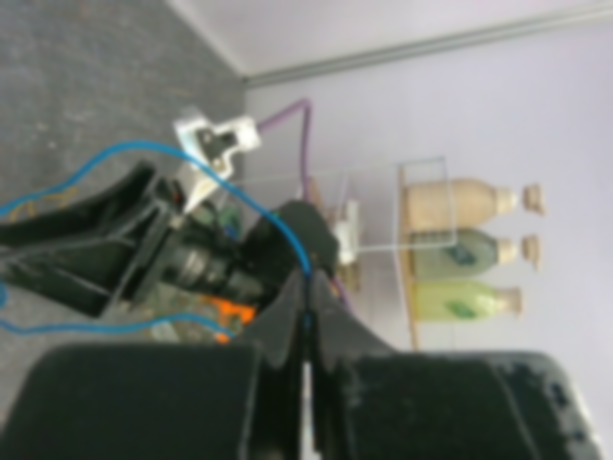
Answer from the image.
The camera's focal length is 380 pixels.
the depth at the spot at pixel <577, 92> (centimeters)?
approximately 77.6 cm
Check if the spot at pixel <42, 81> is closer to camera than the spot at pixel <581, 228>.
yes
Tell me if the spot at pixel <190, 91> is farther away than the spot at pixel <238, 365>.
yes
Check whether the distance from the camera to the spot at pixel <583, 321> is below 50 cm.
no
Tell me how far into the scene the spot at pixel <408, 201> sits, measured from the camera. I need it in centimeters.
approximately 62.2 cm
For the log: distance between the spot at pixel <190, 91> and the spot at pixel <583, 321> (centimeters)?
approximately 89.7 cm
